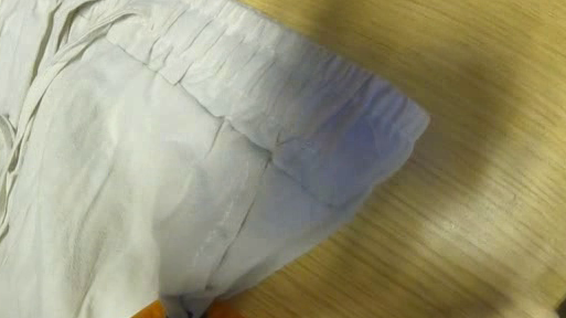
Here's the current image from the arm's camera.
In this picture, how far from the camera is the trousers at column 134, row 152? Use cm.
Roughly 14.1 cm.
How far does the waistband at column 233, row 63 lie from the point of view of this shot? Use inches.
The depth is 5.1 in.
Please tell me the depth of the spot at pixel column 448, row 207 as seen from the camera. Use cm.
Around 11.1 cm.
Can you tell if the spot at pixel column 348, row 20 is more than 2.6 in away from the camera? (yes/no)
yes
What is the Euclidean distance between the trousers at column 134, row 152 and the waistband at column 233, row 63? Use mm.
Close to 61 mm.
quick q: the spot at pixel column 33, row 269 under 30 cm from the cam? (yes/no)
yes
